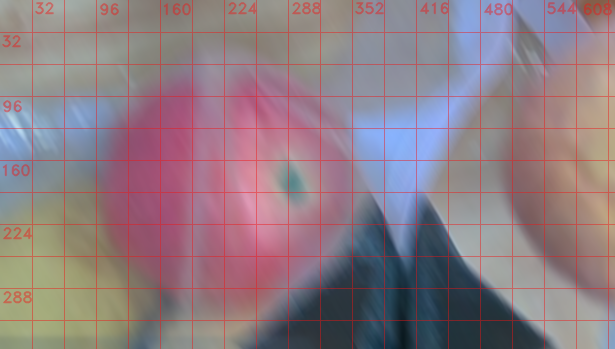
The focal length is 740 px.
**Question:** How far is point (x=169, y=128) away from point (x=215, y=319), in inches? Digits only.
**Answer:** 2.5

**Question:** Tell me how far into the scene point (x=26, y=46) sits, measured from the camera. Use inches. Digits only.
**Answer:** 14.5

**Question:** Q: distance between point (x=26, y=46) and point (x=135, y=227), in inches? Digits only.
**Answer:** 6.4

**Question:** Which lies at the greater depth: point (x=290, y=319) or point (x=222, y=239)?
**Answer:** point (x=222, y=239)

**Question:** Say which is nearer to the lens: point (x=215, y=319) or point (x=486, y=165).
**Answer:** point (x=215, y=319)

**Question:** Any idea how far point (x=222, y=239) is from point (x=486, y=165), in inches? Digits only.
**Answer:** 8.9

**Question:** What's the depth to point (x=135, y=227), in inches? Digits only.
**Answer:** 9.9

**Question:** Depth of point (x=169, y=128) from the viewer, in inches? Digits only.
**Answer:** 9.6

